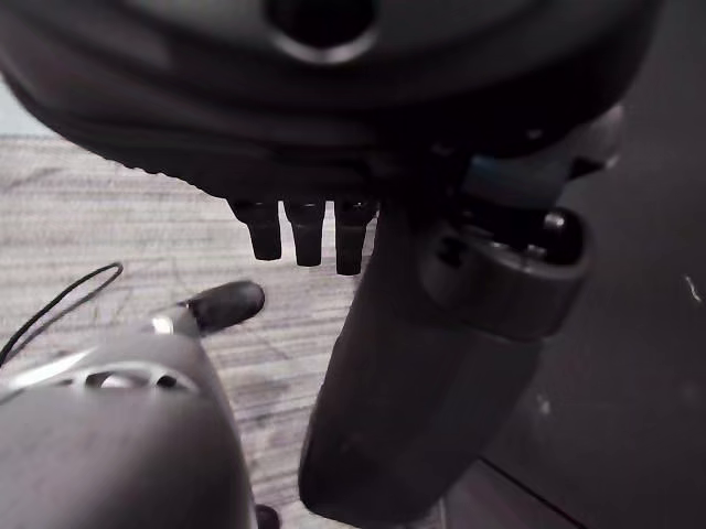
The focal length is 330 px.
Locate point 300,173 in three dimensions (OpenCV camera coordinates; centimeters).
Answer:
(-1.1, -2.0, 6.7)

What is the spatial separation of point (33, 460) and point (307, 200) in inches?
3.68

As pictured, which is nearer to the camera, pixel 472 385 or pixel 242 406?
pixel 472 385

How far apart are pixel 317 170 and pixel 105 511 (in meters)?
0.09

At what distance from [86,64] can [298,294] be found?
60.6cm

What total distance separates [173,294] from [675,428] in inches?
24.50

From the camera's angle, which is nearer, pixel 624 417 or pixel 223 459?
pixel 223 459

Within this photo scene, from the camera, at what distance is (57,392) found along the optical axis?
4.11 inches

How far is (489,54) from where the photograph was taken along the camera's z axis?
41 mm

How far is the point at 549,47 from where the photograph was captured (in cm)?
4.0

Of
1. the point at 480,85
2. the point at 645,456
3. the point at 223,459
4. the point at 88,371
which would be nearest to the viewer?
the point at 480,85

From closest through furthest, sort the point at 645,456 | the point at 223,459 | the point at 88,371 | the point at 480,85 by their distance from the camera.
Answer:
the point at 480,85
the point at 223,459
the point at 88,371
the point at 645,456

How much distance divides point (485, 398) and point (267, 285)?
592 mm

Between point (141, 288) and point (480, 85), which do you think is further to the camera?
point (141, 288)

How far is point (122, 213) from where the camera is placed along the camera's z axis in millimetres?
548

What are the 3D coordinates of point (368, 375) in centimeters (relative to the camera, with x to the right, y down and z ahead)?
(0.3, 2.1, 6.9)

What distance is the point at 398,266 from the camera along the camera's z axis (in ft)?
0.20

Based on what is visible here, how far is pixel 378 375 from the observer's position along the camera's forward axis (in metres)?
0.07

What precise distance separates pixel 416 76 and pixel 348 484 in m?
0.08

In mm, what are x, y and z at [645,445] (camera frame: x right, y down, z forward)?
(175, 103, 195)

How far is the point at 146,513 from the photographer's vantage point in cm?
7.5

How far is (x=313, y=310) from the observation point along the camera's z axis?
654 millimetres

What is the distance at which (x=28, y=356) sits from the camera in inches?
19.53
